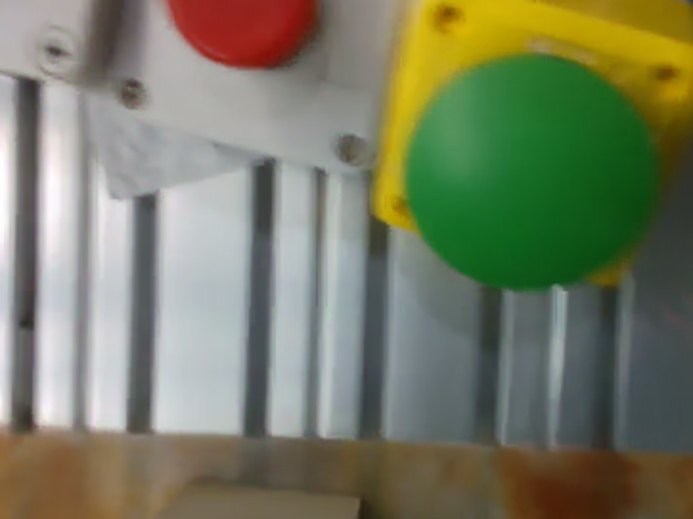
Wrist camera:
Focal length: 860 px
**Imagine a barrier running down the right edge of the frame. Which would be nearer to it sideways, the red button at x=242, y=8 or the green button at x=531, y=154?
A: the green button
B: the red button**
A

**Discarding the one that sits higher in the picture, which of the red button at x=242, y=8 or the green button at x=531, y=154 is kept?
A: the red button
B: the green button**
B

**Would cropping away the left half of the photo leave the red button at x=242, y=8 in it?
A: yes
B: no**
B

